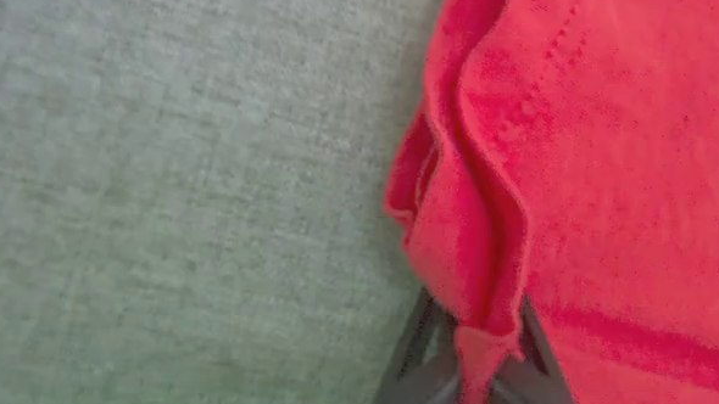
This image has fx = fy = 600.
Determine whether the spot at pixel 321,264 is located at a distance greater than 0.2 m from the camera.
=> no
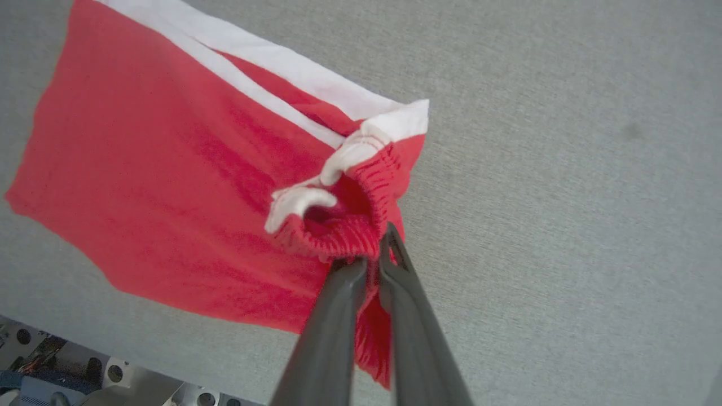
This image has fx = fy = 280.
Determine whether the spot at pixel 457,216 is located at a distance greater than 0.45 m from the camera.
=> no
